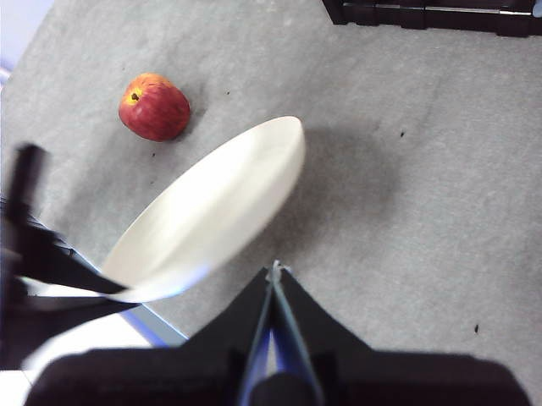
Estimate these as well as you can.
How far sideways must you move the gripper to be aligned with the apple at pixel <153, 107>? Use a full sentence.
Taken left-right from the claw, the apple at pixel <153, 107> is located 13.4 centimetres left.

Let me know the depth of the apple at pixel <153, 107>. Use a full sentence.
The distance from the camera to the apple at pixel <153, 107> is 41.7 centimetres.

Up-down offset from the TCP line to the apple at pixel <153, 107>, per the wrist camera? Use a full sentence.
Relative to where the jaws point in the wrist view, the apple at pixel <153, 107> is 1.7 centimetres up.

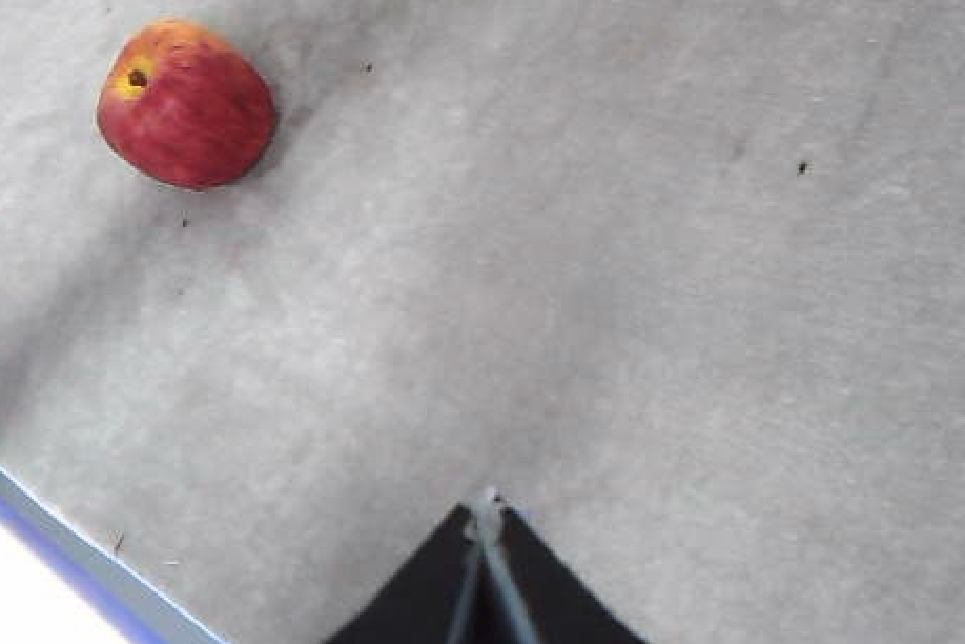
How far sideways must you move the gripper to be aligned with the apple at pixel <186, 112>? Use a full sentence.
Taken left-right from the claw, the apple at pixel <186, 112> is located 13.4 centimetres left.

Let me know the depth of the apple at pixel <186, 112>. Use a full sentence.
The distance from the camera to the apple at pixel <186, 112> is 41.8 centimetres.

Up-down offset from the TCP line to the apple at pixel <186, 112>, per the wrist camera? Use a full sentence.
Relative to where the jaws point in the wrist view, the apple at pixel <186, 112> is 1.5 centimetres up.

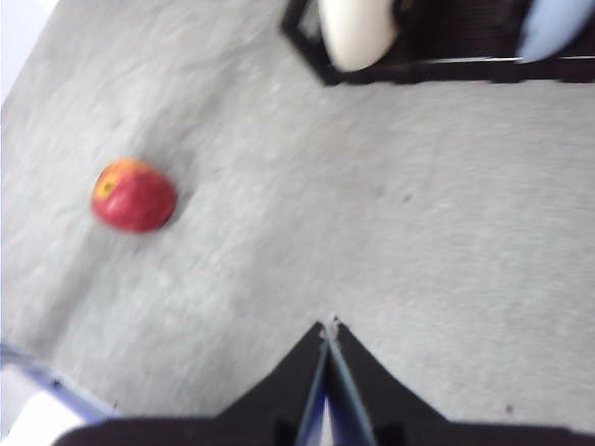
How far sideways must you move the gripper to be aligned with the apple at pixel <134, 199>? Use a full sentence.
Taken left-right from the claw, the apple at pixel <134, 199> is located 18.9 centimetres left.

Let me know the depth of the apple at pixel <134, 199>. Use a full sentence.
The distance from the camera to the apple at pixel <134, 199> is 43.9 centimetres.

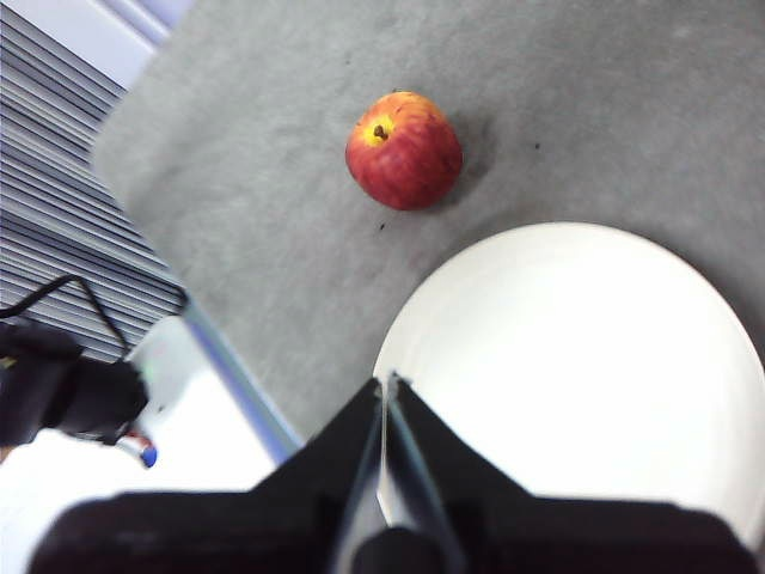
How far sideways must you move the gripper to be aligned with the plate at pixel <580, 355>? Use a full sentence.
Taken left-right from the claw, the plate at pixel <580, 355> is located 10.4 centimetres right.

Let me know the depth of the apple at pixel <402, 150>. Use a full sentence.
The distance from the camera to the apple at pixel <402, 150> is 33.1 centimetres.

